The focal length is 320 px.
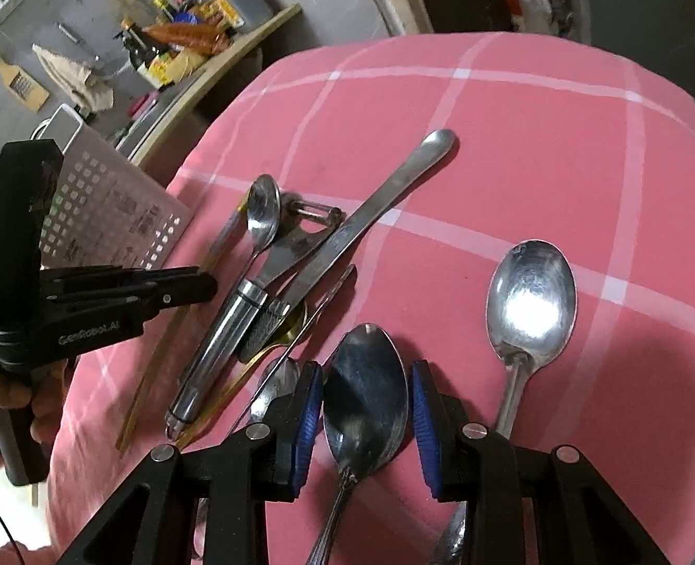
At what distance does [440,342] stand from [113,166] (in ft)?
0.82

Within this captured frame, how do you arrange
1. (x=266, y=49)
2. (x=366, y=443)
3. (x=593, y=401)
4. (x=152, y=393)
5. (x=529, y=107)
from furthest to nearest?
(x=266, y=49), (x=152, y=393), (x=529, y=107), (x=366, y=443), (x=593, y=401)

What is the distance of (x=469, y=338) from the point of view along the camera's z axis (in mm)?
107

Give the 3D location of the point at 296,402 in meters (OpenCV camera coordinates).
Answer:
(-0.016, 0.036, 0.092)

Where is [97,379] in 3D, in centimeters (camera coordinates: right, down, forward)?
(-24.9, 9.4, 23.6)

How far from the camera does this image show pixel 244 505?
52 mm

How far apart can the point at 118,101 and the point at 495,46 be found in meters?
1.04

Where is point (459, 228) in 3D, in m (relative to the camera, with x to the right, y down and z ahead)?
(0.046, -0.022, 0.125)

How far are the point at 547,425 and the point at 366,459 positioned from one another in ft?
0.20

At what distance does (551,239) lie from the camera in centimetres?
10.2

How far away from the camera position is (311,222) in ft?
0.57

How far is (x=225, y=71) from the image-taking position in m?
0.48

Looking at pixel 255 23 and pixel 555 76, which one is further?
pixel 255 23

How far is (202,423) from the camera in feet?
0.51

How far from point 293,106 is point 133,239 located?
0.17 metres

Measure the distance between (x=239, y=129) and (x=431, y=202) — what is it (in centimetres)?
22.1

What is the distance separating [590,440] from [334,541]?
9.8 cm

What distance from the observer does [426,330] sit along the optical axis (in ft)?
0.39

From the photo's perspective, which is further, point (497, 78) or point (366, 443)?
point (497, 78)

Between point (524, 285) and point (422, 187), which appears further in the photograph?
point (422, 187)

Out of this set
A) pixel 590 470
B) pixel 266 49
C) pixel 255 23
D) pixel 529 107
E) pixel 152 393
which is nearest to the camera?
pixel 590 470

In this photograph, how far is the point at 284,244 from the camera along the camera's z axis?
179 mm

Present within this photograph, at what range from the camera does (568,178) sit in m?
0.10
